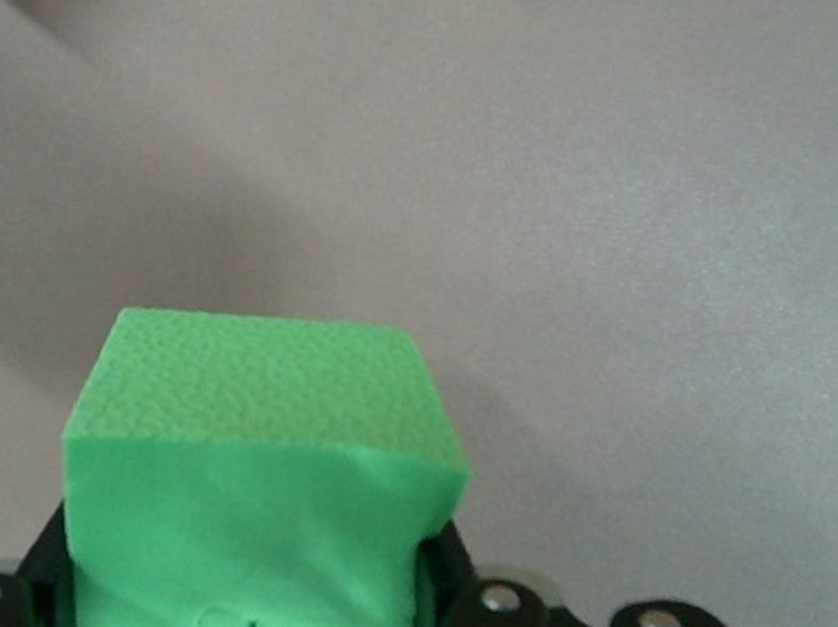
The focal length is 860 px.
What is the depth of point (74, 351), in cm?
25.0
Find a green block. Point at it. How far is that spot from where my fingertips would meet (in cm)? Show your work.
Where the fingertips would meet: at (256, 551), depth ≈ 16.4 cm
Green block: at (267, 466), depth ≈ 12.5 cm
Ahead = object depth - fingertip depth = 12.5 - 16.4 = -3.9 cm
Right of the fingertips ≈ 0.4 cm
Down from the fingertips ≈ -2.7 cm
Straight-line distance = sqrt(ahead^2 + right^2 + down^2) = sqrt((-3.9)^2 + 0.4^2 + (-2.7)^2) = 4.8 cm
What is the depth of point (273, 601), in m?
0.129
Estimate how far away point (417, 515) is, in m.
0.128
